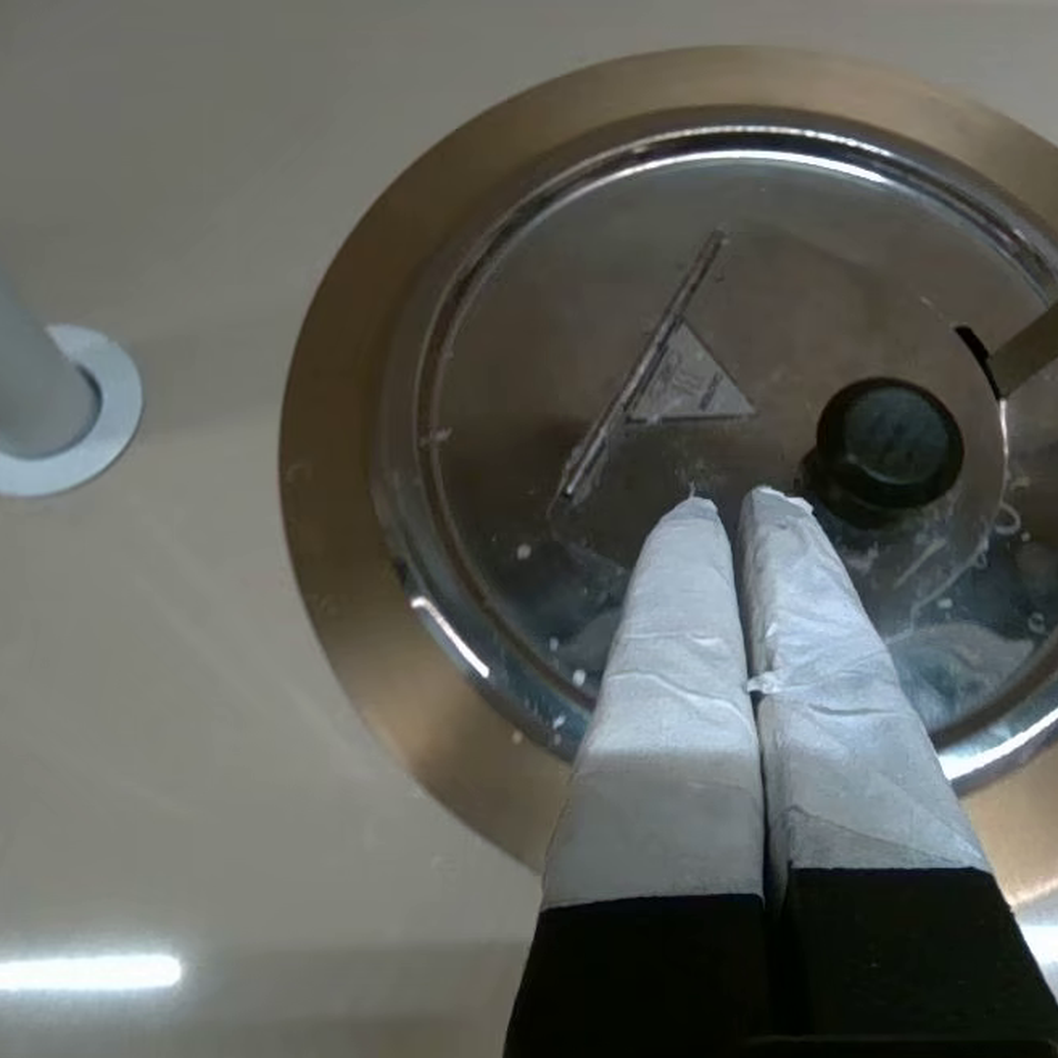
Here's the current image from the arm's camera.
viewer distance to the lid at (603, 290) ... 0.348 m
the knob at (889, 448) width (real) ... 0.048 m
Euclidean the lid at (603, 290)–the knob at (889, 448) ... 0.111 m
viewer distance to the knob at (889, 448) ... 0.306 m
